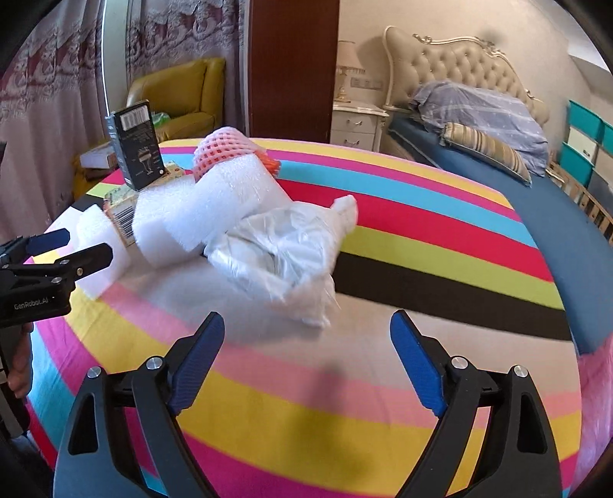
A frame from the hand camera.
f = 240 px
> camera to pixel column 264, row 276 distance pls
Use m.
~0.11 m
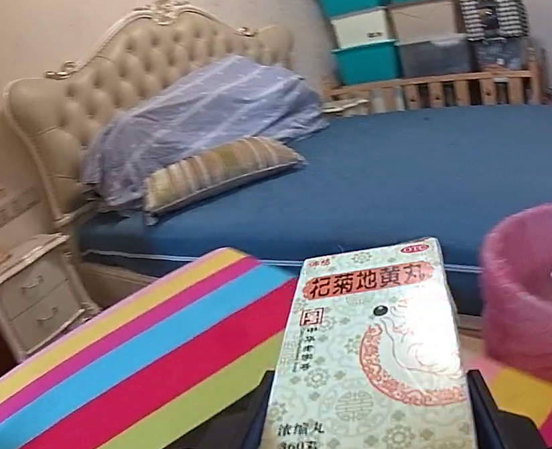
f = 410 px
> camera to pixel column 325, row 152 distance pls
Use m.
~1.57 m
